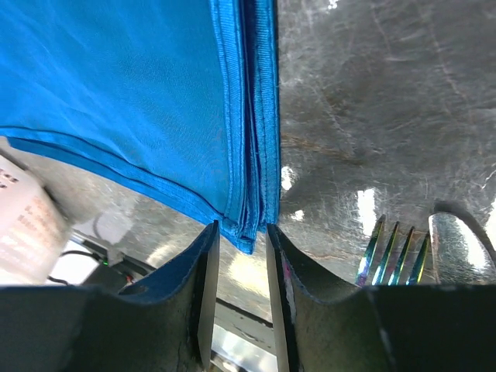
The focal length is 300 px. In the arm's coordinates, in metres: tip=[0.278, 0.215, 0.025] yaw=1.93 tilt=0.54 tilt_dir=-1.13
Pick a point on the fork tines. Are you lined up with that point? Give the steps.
Fork tines: at (398, 268)
Going straight down, the gripper lands at: (245, 224)
Offset right in the image ≈ 0.069 m
Offset up in the image ≈ 0.009 m (measured parallel to the ground, though from here the point appears below the landing spot)
Image right, in the arm's axes = (cos(yaw), sin(yaw)) = (cos(1.93), sin(1.93)) = (-0.352, 0.936)
Image up, in the arm's axes = (-sin(yaw), cos(yaw)) = (-0.936, -0.352)
Move = offset right * image right + offset up * image up = 0.069 * (-0.352, 0.936) + 0.009 * (-0.936, -0.352) = (-0.033, 0.061) m
Target = tip + move = (0.278, 0.215) + (-0.033, 0.061) = (0.245, 0.276) m
Distance to move = sqrt((-0.033)^2 + 0.061^2) = 0.069 m
Lined up (within 0.02 m)? 0.069 >= 0.02, so no
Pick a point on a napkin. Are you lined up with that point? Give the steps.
Napkin: at (131, 85)
Going straight down, the gripper lands at: (245, 224)
Offset right in the image ≈ -0.062 m
Offset up in the image ≈ 0.054 m
Image right, in the arm's axes = (cos(yaw), sin(yaw)) = (cos(1.93), sin(1.93)) = (-0.352, 0.936)
Image up, in the arm's axes = (-sin(yaw), cos(yaw)) = (-0.936, -0.352)
Move = offset right * image right + offset up * image up = -0.062 * (-0.352, 0.936) + 0.054 * (-0.936, -0.352) = (-0.029, -0.077) m
Target = tip + move = (0.278, 0.215) + (-0.029, -0.077) = (0.249, 0.138) m
Distance to move = sqrt((-0.029)^2 + (-0.077)^2) = 0.082 m
Lined up (within 0.02 m)? 0.082 >= 0.02, so no
